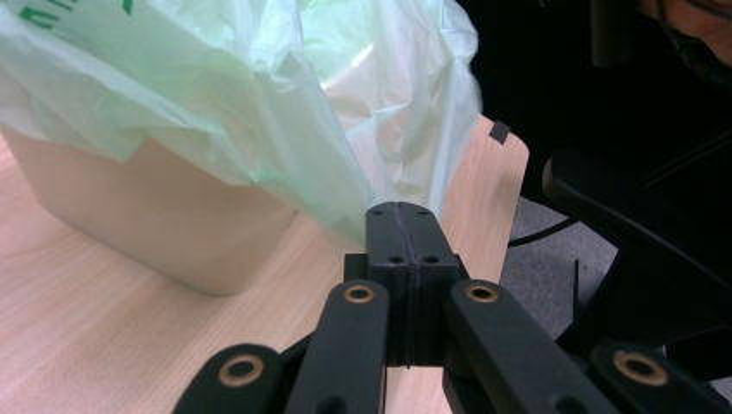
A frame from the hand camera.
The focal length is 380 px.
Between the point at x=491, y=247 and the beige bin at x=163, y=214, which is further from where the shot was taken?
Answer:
Farther: the point at x=491, y=247
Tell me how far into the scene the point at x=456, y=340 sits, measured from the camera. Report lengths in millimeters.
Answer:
Depth: 74 mm.
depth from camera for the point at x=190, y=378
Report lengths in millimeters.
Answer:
Approximately 181 mm.
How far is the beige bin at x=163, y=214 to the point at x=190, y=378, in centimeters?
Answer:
It's about 8.1 cm.
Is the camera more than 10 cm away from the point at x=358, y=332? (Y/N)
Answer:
N
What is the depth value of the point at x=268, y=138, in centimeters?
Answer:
Maybe 10.5 cm.
